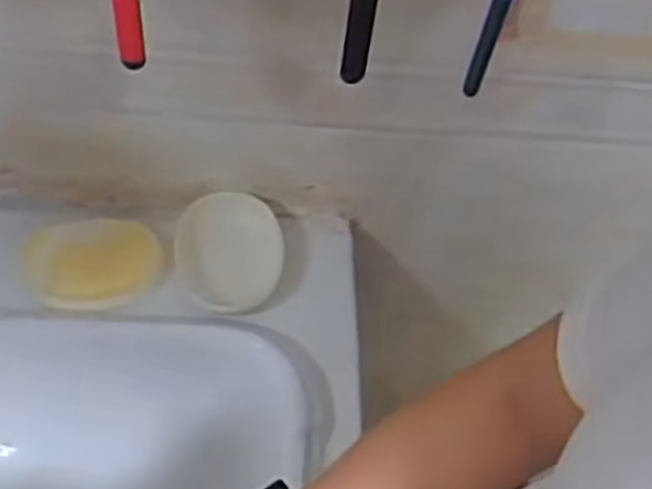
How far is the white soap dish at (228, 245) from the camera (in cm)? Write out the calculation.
Edges: (228, 191), (228, 314)
Actual size ~ 10.9 cm
Size in pixels = 314 - 191 = 123 px
Focal length ~ 870 px
Depth = focal length * actual size / size in pixels = 870 * 10.9 / 123 = 77.1 cm
